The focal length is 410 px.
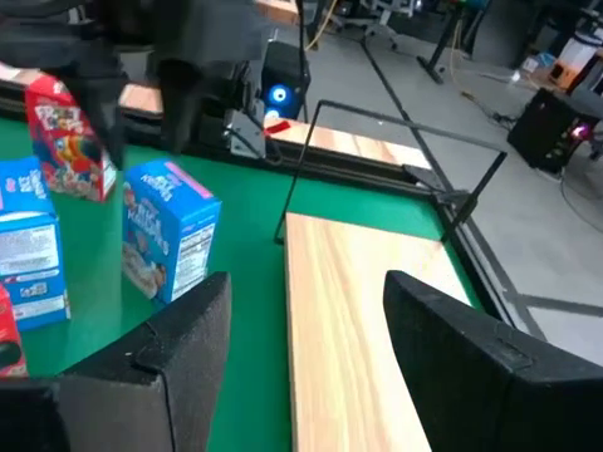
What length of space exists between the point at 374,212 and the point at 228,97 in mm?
259

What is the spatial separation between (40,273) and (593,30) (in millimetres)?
4787

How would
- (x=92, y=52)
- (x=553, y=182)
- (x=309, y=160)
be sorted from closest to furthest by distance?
(x=92, y=52)
(x=309, y=160)
(x=553, y=182)

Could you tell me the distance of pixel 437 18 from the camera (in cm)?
428.0

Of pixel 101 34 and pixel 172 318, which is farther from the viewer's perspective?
pixel 101 34

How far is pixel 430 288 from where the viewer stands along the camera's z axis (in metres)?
0.094

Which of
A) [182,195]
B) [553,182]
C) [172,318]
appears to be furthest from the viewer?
[553,182]

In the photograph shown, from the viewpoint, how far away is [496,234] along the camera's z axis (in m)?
2.311

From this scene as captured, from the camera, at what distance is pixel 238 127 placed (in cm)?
57.9

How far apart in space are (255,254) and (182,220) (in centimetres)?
17.4

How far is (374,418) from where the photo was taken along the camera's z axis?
1.011 feet

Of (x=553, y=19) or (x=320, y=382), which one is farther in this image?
(x=553, y=19)

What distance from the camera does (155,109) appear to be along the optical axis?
641 mm

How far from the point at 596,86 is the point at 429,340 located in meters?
4.058

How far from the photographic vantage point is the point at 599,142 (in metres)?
3.089

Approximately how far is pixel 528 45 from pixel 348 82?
7.693 ft

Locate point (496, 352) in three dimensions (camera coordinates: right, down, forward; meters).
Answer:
(0.031, 0.020, 0.066)

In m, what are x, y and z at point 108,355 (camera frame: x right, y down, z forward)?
(-0.030, 0.020, 0.062)

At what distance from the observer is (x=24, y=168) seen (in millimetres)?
280

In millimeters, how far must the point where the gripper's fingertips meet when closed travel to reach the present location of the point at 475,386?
48

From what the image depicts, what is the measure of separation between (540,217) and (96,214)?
278.1 centimetres

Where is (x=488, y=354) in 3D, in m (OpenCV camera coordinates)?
(0.029, 0.020, 0.065)

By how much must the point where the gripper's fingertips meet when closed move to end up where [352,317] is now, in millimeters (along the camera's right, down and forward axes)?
(41, 65, 267)

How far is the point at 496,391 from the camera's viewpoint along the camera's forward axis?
2.49 inches

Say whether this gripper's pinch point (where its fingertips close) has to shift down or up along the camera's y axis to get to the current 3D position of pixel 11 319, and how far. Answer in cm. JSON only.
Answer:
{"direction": "down", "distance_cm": 3.6}

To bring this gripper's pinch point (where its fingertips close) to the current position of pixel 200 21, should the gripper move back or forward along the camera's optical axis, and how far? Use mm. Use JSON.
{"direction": "forward", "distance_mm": 103}
